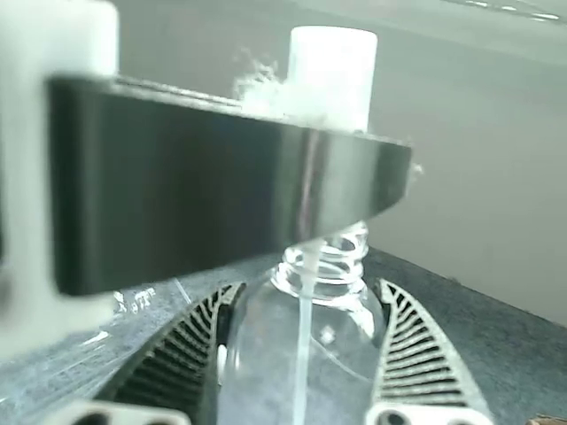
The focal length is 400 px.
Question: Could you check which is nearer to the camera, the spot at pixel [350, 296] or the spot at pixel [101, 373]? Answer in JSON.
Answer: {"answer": "spot at pixel [350, 296]"}

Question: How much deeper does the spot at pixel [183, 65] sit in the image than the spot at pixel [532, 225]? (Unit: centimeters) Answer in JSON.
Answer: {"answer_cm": 13.8}

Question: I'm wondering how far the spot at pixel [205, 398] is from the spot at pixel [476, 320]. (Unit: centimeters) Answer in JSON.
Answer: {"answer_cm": 37.8}

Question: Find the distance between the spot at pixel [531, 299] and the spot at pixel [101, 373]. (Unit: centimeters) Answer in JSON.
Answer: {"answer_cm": 41.8}

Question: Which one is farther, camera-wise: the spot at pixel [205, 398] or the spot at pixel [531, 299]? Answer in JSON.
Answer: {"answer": "spot at pixel [531, 299]"}

